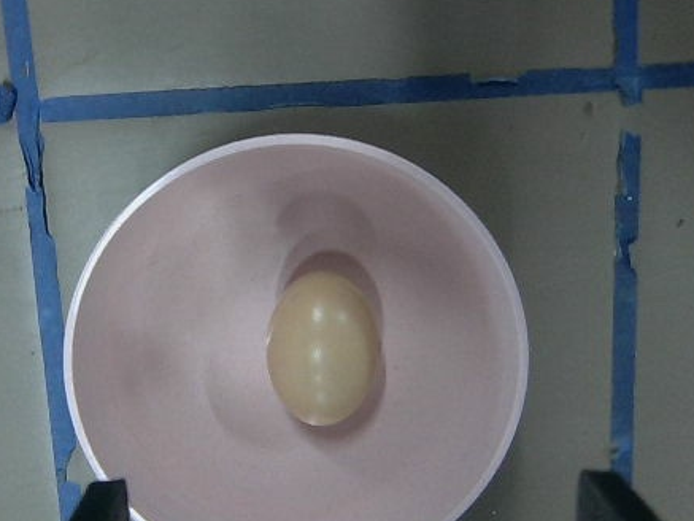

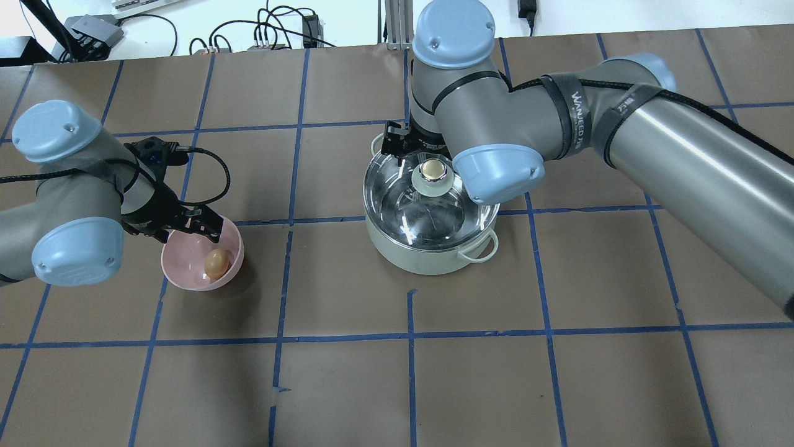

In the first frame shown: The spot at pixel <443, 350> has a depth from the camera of 27.1 centimeters.
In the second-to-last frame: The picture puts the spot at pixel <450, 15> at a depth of 26.3 centimeters.
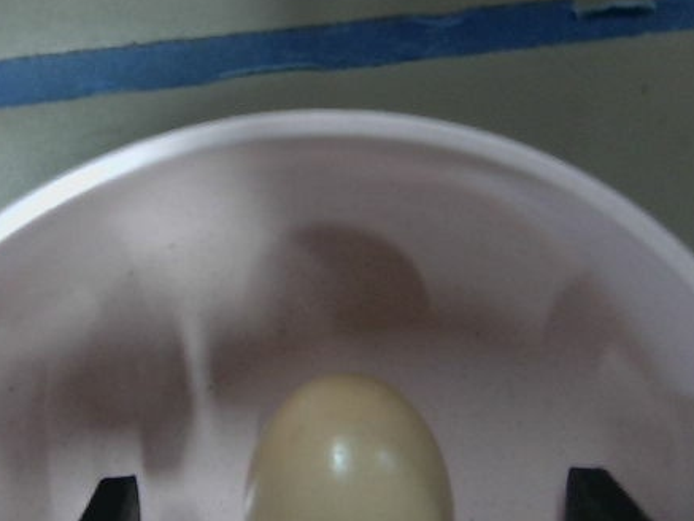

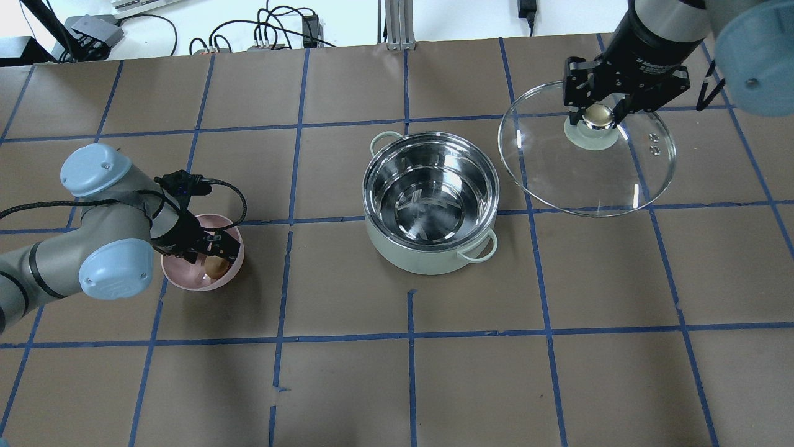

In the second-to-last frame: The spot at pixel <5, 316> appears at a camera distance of 13.6 centimeters.
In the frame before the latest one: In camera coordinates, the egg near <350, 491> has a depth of 14.8 centimeters.
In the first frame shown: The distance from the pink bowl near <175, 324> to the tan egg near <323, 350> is 5.9 centimeters.
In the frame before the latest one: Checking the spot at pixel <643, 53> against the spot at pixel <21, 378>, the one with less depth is the spot at pixel <21, 378>.
